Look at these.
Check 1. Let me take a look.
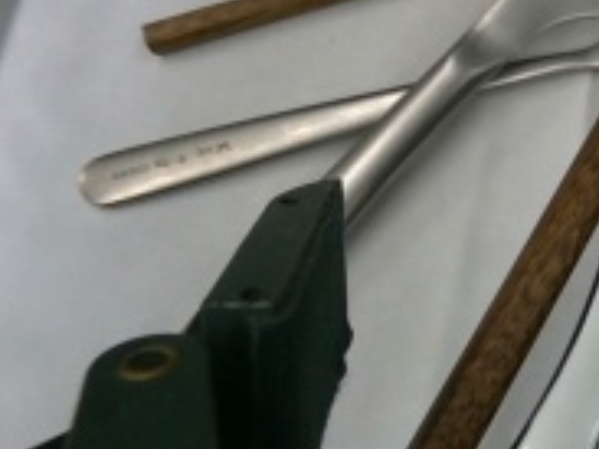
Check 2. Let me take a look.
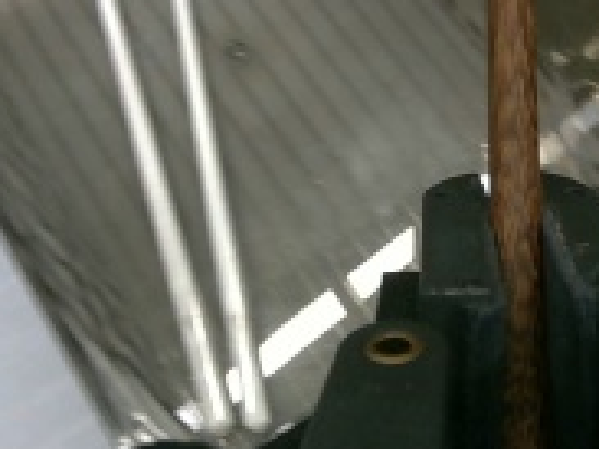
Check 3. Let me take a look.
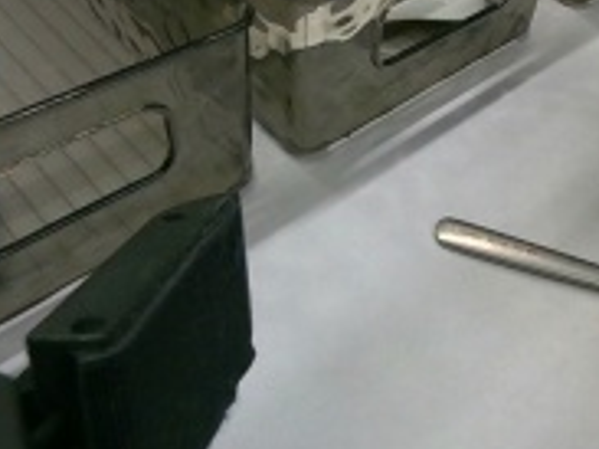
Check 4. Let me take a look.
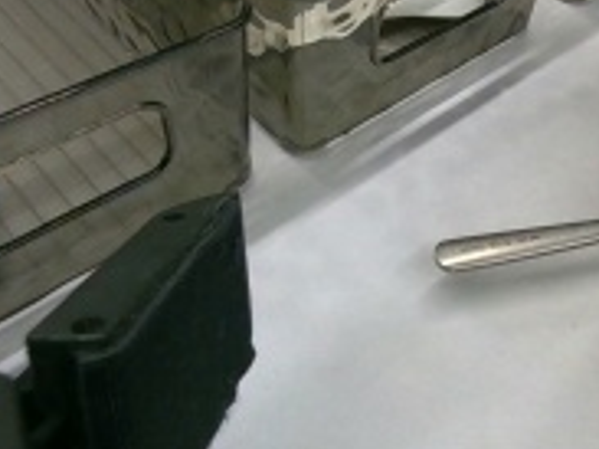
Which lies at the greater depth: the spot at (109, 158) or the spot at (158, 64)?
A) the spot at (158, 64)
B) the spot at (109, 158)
B
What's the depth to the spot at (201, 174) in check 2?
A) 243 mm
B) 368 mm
A
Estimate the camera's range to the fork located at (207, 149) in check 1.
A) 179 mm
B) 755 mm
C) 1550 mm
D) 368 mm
A
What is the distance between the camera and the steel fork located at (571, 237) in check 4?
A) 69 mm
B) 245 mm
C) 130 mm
B
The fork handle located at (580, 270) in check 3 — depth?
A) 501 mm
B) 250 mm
B
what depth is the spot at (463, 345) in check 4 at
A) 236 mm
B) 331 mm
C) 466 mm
A
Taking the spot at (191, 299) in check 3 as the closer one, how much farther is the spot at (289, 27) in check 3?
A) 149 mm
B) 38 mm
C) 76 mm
A
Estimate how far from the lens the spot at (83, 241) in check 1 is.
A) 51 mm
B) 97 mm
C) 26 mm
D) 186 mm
D
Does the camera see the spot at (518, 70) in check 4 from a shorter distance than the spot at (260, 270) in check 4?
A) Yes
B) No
B
